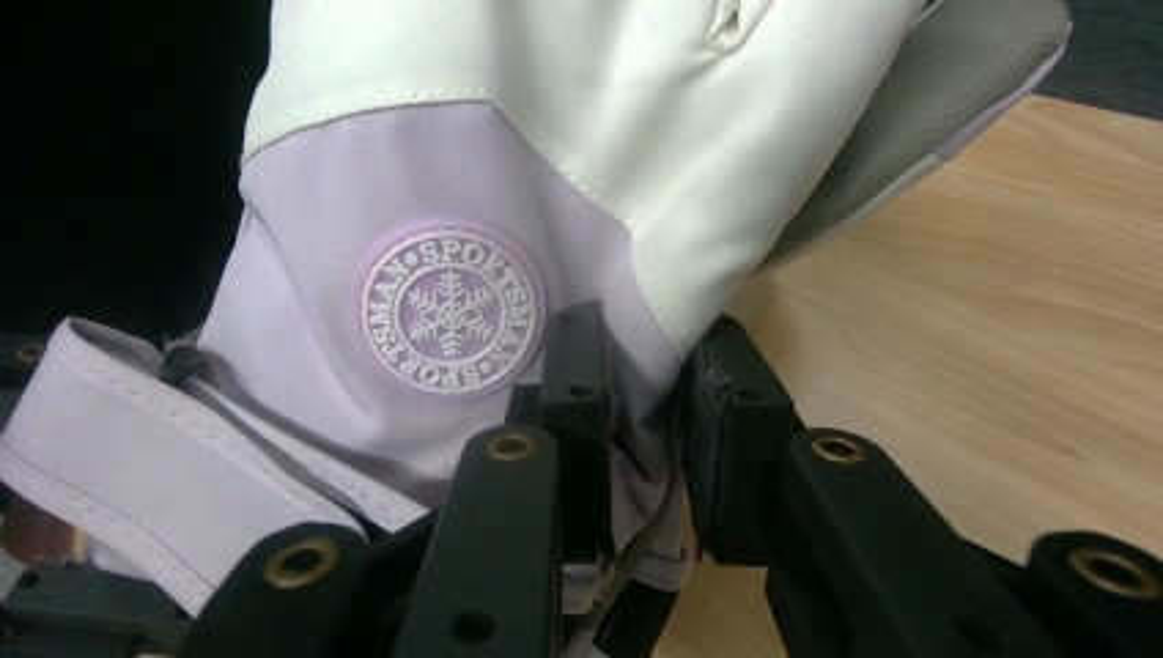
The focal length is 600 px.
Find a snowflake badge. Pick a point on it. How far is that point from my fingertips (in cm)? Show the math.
Where the fingertips would meet: at (627, 363), depth ≈ 11.2 cm
Snowflake badge: at (451, 316), depth ≈ 9.2 cm
Forward = object depth - fingertip depth = 9.2 - 11.2 = -2.0 cm
Right of the fingertips ≈ -2.9 cm
Down from the fingertips ≈ -0.8 cm
Straight-line distance = √(forward² + right² + down²) = √((-2.0)² + (-2.9)² + (-0.8)²) = 3.6 cm
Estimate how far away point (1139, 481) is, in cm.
22.8
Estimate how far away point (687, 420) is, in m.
0.09
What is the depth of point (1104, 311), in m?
0.26
